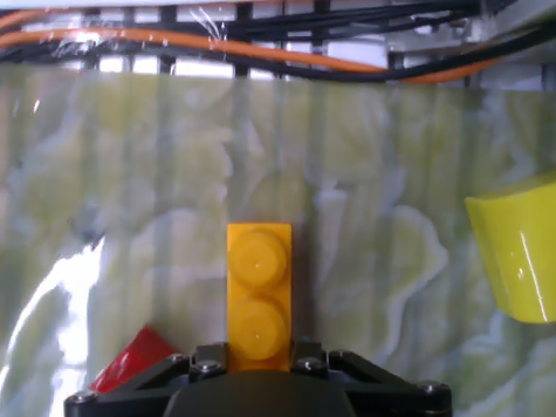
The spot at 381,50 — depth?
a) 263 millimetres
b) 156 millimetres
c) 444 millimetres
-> a)
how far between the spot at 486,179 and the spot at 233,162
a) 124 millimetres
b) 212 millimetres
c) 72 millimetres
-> a)
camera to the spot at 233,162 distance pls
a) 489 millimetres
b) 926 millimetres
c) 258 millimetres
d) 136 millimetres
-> c)
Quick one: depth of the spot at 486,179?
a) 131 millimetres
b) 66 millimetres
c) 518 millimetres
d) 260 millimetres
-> d)
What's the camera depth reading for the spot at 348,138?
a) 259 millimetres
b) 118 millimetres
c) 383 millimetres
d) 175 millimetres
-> a)
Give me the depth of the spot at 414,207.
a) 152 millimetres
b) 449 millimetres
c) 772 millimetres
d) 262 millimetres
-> d)
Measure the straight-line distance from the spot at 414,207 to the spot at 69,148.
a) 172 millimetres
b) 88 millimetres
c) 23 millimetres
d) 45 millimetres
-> a)
